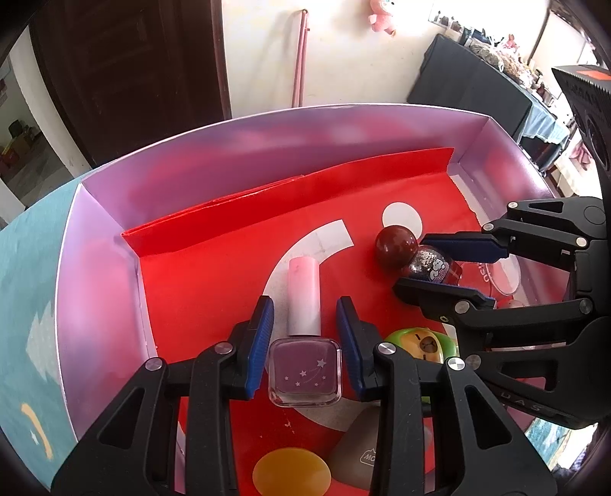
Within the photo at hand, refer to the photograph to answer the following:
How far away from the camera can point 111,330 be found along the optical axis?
82 mm

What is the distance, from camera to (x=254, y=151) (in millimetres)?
115

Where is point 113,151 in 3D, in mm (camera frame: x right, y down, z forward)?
(-871, -423, 754)

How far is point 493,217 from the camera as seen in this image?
0.574ft

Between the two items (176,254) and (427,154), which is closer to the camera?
(176,254)

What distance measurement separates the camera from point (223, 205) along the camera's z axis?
12.4cm

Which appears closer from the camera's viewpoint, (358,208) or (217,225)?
(217,225)

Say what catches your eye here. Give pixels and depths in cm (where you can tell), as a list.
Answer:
- teal cloth (23, 305)
- purple nail polish bottle (304, 366): 9.7 cm
- box (214, 282): 13.0 cm
- yellow disc (291, 473)

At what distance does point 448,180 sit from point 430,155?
37 millimetres

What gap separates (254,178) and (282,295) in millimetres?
69

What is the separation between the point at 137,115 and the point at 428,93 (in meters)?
1.465

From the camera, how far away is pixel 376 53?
2.834ft

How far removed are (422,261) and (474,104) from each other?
122.6cm

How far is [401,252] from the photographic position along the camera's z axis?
0.414 ft

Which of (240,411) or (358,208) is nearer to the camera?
(240,411)

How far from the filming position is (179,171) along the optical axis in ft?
0.349

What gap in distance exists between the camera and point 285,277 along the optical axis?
0.135 metres

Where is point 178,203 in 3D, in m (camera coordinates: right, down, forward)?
(-0.073, -0.024, 0.122)
